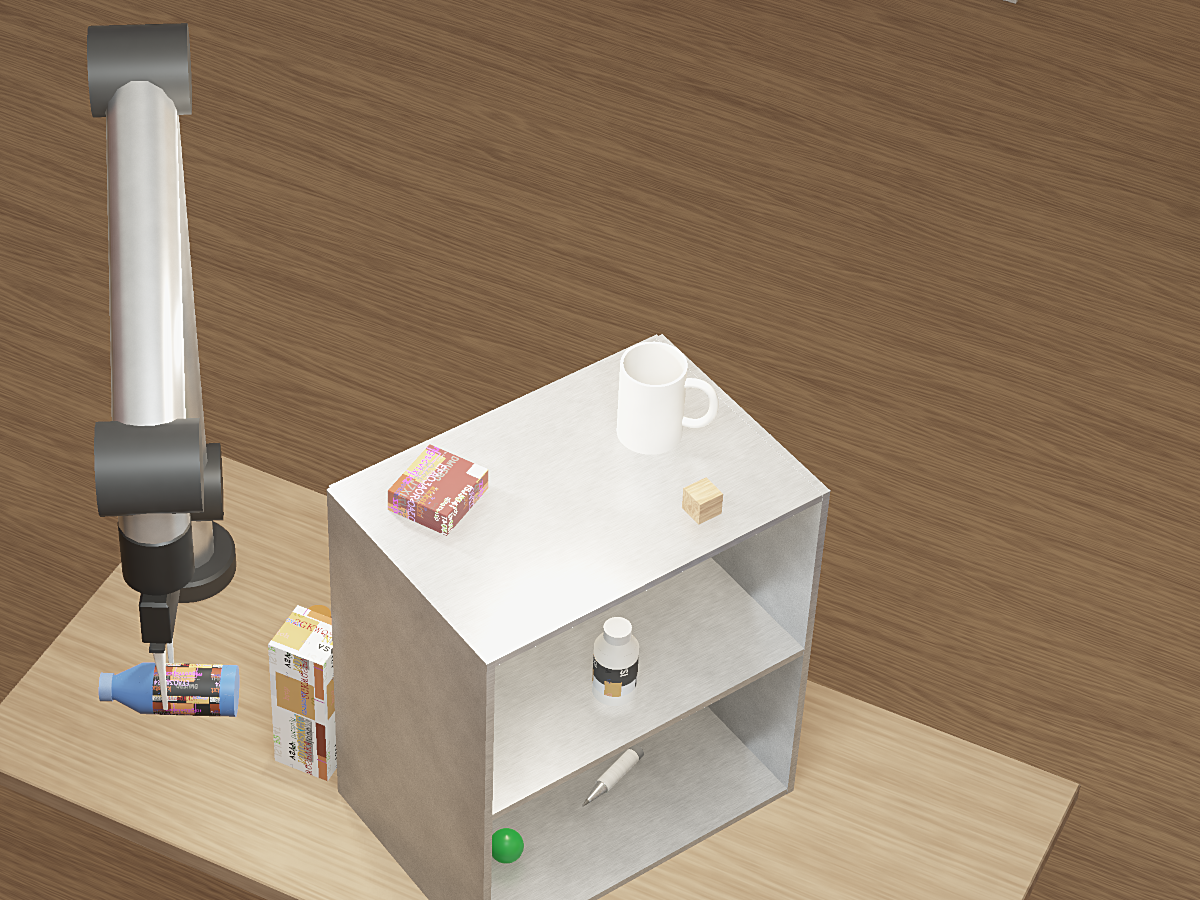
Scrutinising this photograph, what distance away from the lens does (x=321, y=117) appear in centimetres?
554.5

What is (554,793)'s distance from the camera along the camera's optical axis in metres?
3.553

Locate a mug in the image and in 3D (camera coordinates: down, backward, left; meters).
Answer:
[656,398], at (-0.054, -3.214, -0.059)

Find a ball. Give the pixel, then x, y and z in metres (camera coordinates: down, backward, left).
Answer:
(507, 845), at (0.442, -3.451, 0.103)

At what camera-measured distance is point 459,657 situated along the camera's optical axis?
3.099m

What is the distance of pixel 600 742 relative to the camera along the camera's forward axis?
3.296 meters

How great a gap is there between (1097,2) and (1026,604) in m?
1.607

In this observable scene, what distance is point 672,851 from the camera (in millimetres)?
3498

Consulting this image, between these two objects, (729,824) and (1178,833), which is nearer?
(729,824)

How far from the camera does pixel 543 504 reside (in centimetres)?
321.2

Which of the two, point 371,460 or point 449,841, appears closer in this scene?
point 449,841

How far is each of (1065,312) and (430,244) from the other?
3.574ft

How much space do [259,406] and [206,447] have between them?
1.319 metres

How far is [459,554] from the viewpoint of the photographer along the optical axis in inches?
124.23

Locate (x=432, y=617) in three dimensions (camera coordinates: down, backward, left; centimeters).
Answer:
(16.9, -311.6, 16.9)

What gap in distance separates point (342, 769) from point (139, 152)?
0.799 m

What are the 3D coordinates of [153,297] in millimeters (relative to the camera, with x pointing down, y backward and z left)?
(-151, -3048, 441)

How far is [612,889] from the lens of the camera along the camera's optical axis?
3465 millimetres
